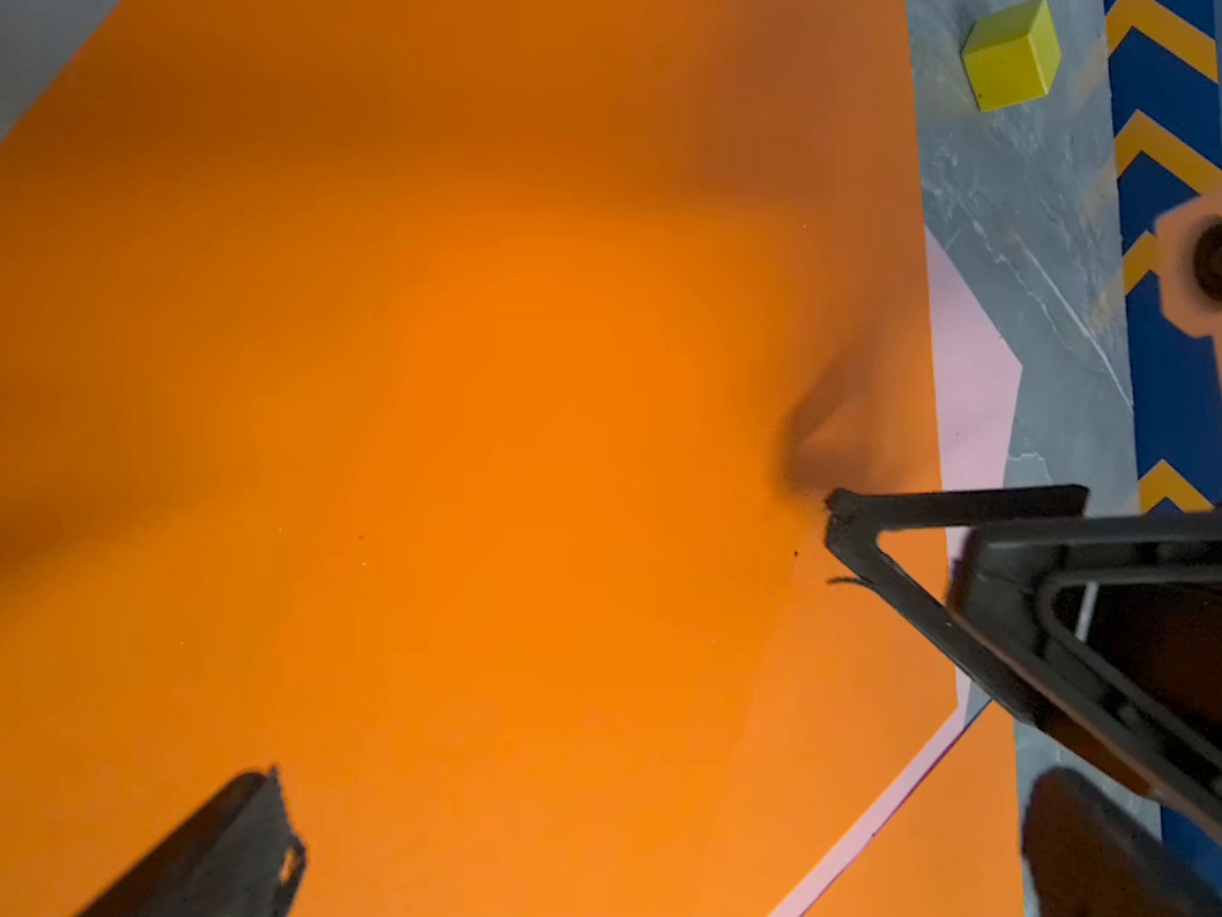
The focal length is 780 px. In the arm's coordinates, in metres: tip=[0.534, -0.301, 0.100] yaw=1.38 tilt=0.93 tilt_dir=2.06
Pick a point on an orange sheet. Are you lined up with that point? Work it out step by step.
Orange sheet: at (335, 422)
Where the gripper would land if lowered straight down: (372, 674)
Error right in the picture ≈ -0.009 m
Error up in the picture ≈ 0.045 m
Picture right, in the arm's axes = (cos(yaw), sin(yaw)) = (cos(1.38), sin(1.38)) = (0.190, 0.982)
Picture up, in the arm's axes = (-sin(yaw), cos(yaw)) = (-0.982, 0.190)
Move = error right · picture right + error up · picture up = -0.009 · (0.190, 0.982) + 0.045 · (-0.982, 0.190) = (-0.046, 0.000) m
Goal = tip + move = (0.534, -0.301) + (-0.046, 0.000) = (0.488, -0.301) m
Length of the move = √((-0.046)² + 0.000²) = 0.046 m
Lined up (within 0.02 m)? 0.046 ≥ 0.02, so no
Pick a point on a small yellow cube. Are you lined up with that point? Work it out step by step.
Small yellow cube: at (1013, 51)
Where the gripper would land if lowered straight down: (372, 674)
Error right in the picture ≈ 0.268 m
Error up in the picture ≈ 0.192 m
Picture right, in the arm's axes = (cos(yaw), sin(yaw)) = (cos(1.38), sin(1.38)) = (0.190, 0.982)
Picture up, in the arm's axes = (-sin(yaw), cos(yaw)) = (-0.982, 0.190)
Move = error right · picture right + error up · picture up = 0.268 · (0.190, 0.982) + 0.192 · (-0.982, 0.190) = (-0.138, 0.300) m
Goal = tip + move = (0.534, -0.301) + (-0.138, 0.300) = (0.396, -0.001) m
Length of the move = √((-0.138)² + 0.300²) = 0.330 m
Lined up (within 0.02 m)? 0.330 ≥ 0.02, so no
